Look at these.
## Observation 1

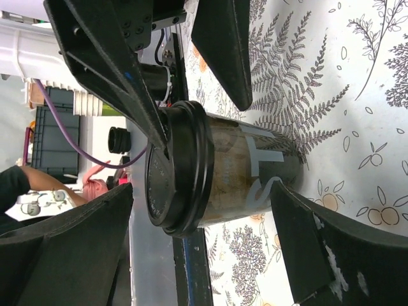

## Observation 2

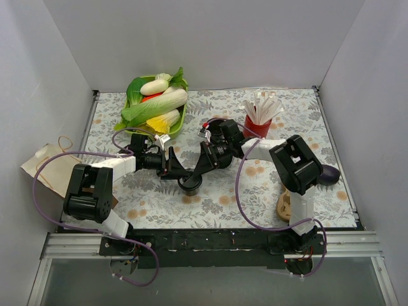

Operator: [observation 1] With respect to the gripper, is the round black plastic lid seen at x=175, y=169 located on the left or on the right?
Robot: For the round black plastic lid seen at x=175, y=169, it's left.
